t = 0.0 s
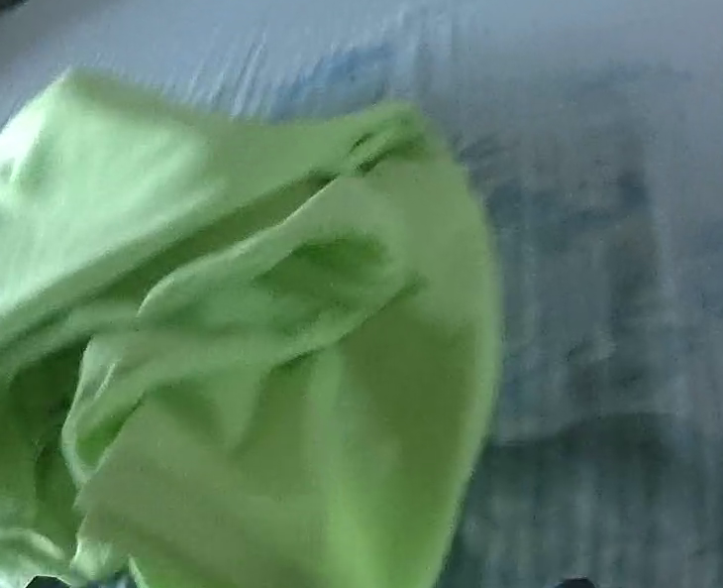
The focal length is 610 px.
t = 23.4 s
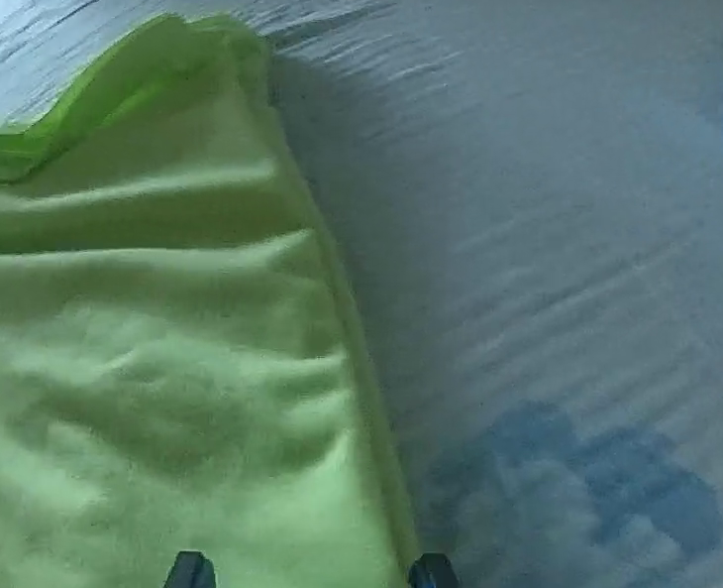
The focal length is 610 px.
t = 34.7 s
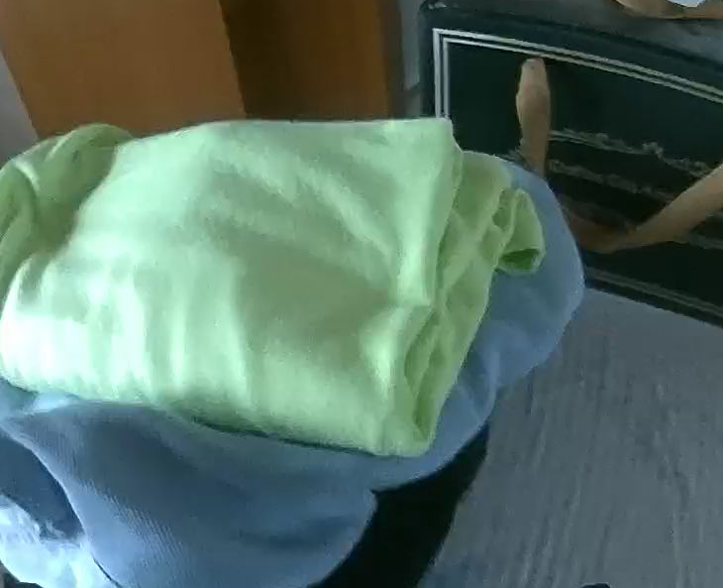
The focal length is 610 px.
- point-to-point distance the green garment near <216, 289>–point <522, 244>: 4.4 inches.
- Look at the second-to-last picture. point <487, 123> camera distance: 7.7 inches.
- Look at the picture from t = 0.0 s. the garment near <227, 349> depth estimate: 6.7 inches.
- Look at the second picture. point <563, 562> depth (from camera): 4.5 inches.
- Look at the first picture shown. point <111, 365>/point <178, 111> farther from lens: Point <178, 111>.
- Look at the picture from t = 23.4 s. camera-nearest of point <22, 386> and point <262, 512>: Point <262, 512>.
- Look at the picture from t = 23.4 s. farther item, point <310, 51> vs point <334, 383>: Point <310, 51>.
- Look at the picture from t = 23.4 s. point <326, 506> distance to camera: 4.6 inches.
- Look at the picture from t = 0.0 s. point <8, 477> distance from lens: 7.0 inches.
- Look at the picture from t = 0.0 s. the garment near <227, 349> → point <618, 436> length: 4.8 inches.
